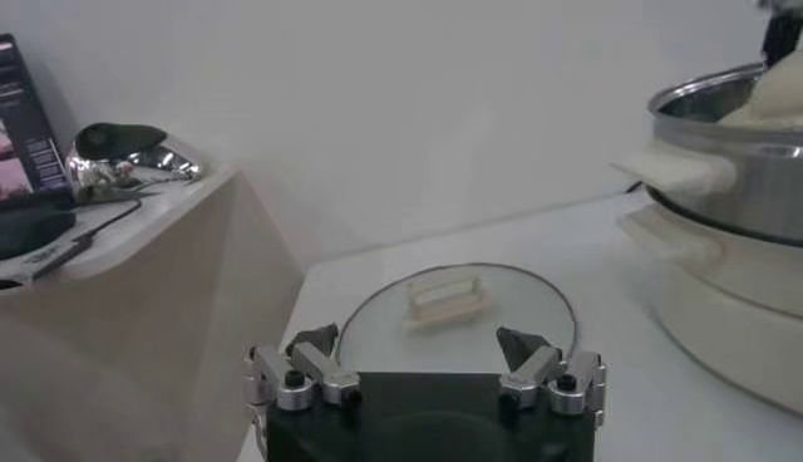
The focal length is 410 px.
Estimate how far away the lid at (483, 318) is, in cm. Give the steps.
Actual size ≈ 27.6 cm
Edges: (351, 318), (574, 318)
Apparent size = 574 - 351 = 223 px
Distance from the camera = focal length * actual size / apparent size = 410 * 27.6 / 223 = 50.7 cm
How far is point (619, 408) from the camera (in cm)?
34.8
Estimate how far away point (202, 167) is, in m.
0.628
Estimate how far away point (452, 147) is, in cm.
67.5
